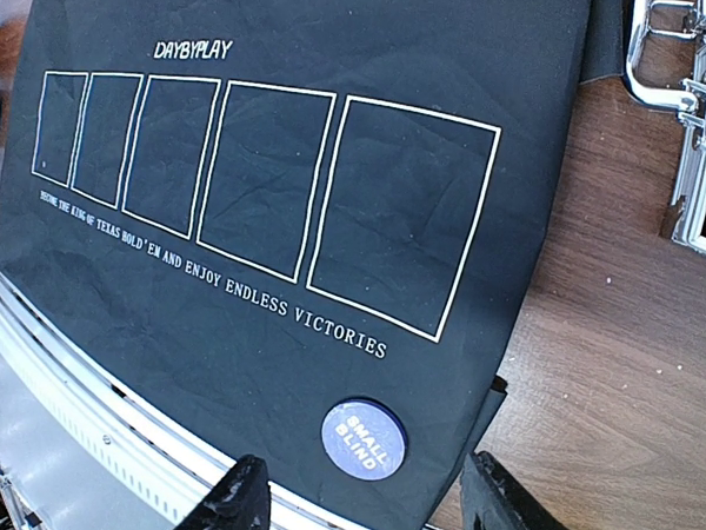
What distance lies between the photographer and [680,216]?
0.123 m

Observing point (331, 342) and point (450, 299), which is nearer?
point (450, 299)

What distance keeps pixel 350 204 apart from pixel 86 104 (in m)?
0.240

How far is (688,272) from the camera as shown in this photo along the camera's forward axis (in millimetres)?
140

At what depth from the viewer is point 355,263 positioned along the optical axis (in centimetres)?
18.6

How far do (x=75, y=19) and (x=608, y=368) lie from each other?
1.504 feet

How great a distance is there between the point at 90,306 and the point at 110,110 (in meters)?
0.151

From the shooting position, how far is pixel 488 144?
152 millimetres

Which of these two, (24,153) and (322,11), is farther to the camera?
(24,153)

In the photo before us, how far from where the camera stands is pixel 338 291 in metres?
0.192

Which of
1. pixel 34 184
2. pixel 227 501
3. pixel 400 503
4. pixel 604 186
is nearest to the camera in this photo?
pixel 227 501

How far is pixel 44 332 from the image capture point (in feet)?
1.068

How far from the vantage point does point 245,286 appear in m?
0.213

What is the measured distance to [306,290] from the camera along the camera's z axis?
19.9 cm

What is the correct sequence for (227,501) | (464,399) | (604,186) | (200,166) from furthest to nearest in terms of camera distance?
1. (200,166)
2. (464,399)
3. (604,186)
4. (227,501)

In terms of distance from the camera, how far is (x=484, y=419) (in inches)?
6.93

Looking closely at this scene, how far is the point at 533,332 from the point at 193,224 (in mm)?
192

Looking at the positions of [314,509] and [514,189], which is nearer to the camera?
[514,189]

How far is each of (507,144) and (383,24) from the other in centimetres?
8.1

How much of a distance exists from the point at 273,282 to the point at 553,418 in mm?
160

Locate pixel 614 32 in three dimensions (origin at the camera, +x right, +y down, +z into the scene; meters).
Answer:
(0.109, -0.097, 0.122)

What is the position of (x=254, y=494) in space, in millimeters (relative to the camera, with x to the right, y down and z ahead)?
(-24, 55, 84)

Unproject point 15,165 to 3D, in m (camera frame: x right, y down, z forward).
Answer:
(-0.341, -0.099, 0.296)
